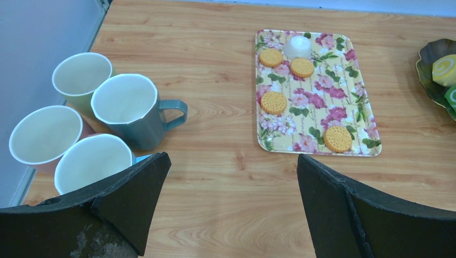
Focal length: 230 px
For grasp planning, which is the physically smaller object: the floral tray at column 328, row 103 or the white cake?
the white cake
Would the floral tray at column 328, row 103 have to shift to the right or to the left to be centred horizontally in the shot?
left
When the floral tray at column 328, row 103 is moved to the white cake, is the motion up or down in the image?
up
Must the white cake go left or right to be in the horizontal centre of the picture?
left
